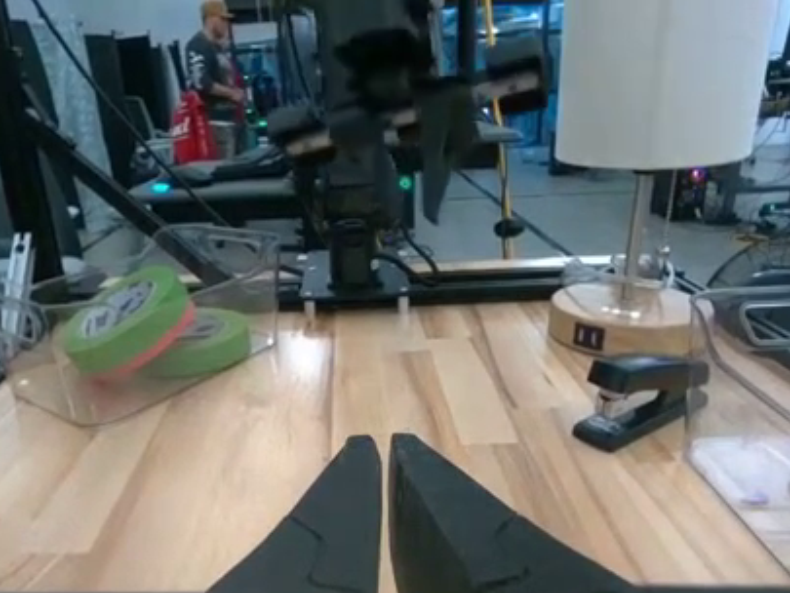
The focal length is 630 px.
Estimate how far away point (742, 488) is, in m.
0.384
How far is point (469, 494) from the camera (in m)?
0.080
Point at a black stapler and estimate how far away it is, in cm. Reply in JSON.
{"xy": [631, 375], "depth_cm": 42.5}
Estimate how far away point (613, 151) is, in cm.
50.9
